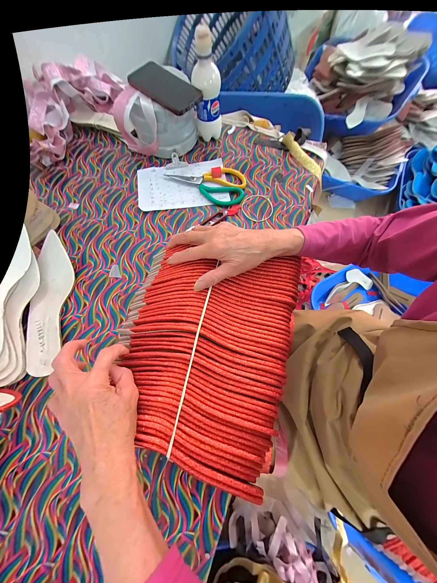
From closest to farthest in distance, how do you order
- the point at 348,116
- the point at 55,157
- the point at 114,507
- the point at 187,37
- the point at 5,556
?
the point at 114,507, the point at 5,556, the point at 55,157, the point at 187,37, the point at 348,116

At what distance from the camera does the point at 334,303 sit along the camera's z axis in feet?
3.485

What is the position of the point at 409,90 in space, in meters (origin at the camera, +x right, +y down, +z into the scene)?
(1.166, -1.223, 1.141)

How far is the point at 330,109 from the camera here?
3.730 ft

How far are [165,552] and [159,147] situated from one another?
2.186ft

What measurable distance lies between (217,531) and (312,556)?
0.700 metres

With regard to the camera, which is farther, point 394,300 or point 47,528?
point 394,300

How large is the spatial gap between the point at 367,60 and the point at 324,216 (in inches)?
33.20

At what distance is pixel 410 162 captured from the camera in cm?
121.0

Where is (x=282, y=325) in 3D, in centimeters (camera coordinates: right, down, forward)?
(10.0, 5.3, 29.3)

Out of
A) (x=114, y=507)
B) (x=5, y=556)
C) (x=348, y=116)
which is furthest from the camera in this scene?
(x=348, y=116)

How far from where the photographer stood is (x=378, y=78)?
1067 mm

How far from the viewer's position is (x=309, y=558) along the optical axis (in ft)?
1.974

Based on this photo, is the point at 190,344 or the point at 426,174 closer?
the point at 190,344

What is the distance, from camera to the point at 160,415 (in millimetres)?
242

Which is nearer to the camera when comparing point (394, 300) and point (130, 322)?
point (130, 322)

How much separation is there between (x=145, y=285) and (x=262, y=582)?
94.3 centimetres

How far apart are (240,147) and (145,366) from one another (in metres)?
0.556

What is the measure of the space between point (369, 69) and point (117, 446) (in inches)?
75.19

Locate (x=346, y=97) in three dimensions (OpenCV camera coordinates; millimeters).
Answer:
(769, -1165, 1123)

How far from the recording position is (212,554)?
256 millimetres

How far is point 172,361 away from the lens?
259 mm

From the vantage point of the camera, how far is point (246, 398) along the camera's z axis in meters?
0.260
